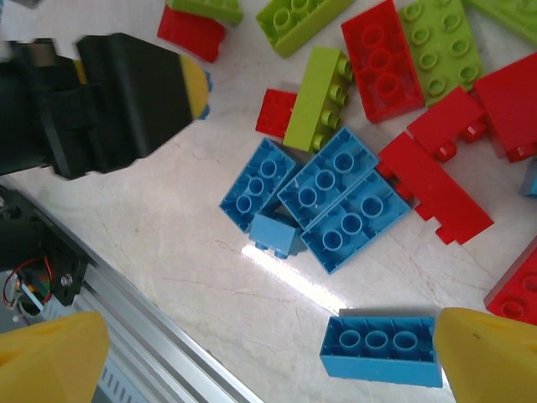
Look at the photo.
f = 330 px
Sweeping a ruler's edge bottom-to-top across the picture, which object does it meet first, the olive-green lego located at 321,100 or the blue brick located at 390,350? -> the blue brick
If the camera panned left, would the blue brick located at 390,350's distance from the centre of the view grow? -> yes
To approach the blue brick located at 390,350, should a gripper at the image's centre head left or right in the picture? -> right
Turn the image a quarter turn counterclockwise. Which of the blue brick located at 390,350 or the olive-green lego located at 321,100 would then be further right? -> the blue brick
